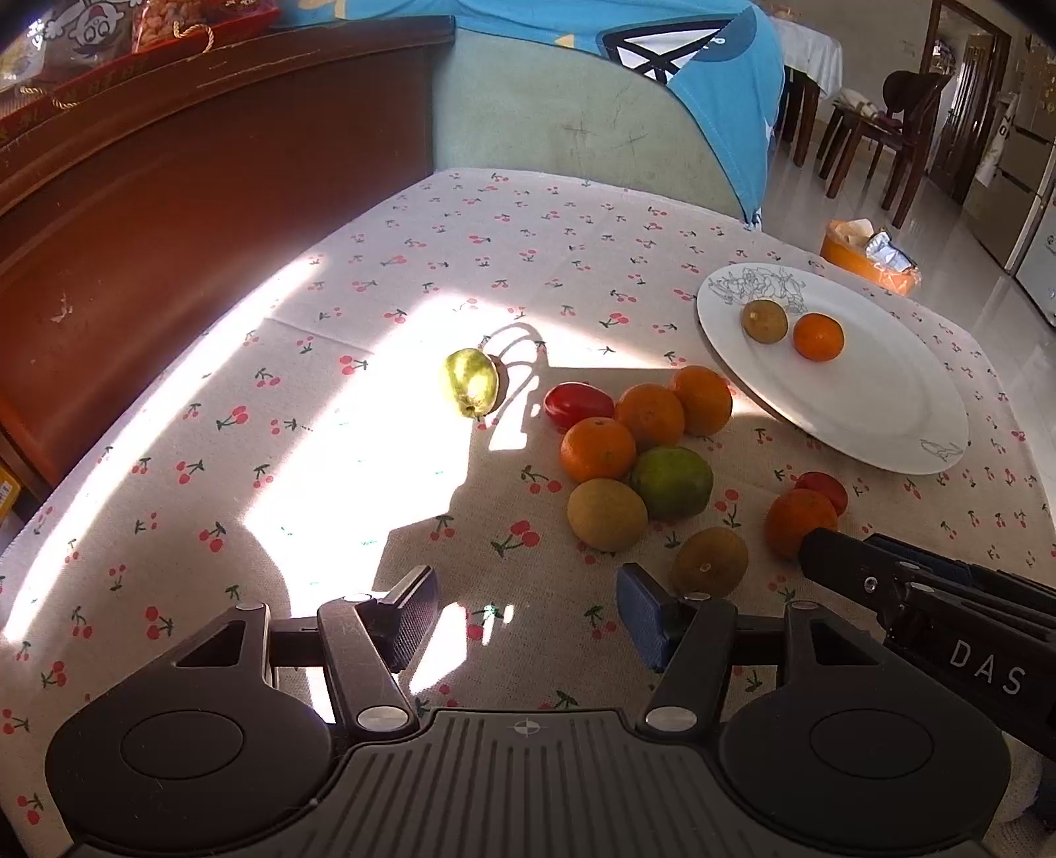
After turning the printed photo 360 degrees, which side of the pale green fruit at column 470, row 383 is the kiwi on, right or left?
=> Right.
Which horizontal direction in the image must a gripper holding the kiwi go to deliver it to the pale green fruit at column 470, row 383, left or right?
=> Left.
